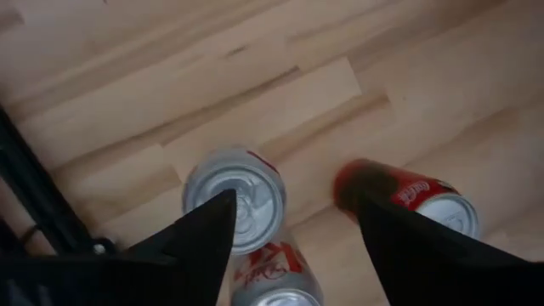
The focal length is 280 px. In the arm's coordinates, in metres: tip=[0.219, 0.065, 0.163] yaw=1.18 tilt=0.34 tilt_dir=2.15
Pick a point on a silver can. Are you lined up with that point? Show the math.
Silver can: at (260, 201)
Where the gripper would land: (273, 181)
Error right in the image ≈ -0.008 m
Error up in the image ≈ -0.011 m
Image right, in the arm's axes = (cos(yaw), sin(yaw)) = (cos(1.18), sin(1.18)) = (0.381, 0.925)
Image up, in the arm's axes = (-sin(yaw), cos(yaw)) = (-0.925, 0.381)
Move = error right · image right + error up · image up = -0.008 · (0.381, 0.925) + (-0.011) · (-0.925, 0.381) = (0.007, -0.012) m
Goal = tip + move = (0.219, 0.065) + (0.007, -0.012) = (0.226, 0.053) m
Distance to move = √(0.007² + (-0.012)²) = 0.014 m
Lined up (within 0.02 m)? 0.014 < 0.02, so yes
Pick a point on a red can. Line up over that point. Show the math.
Red can: at (408, 195)
Where the gripper would land: (273, 181)
Error right in the image ≈ 0.096 m
Error up in the image ≈ -0.016 m
Image right, in the arm's axes = (cos(yaw), sin(yaw)) = (cos(1.18), sin(1.18)) = (0.381, 0.925)
Image up, in the arm's axes = (-sin(yaw), cos(yaw)) = (-0.925, 0.381)
Move = error right · image right + error up · image up = 0.096 · (0.381, 0.925) + (-0.016) · (-0.925, 0.381) = (0.051, 0.083) m
Goal = tip + move = (0.219, 0.065) + (0.051, 0.083) = (0.270, 0.148) m
Distance to move = √(0.051² + 0.083²) = 0.097 m
Already lined up (within 0.02 m)? 0.097 ≥ 0.02, so no
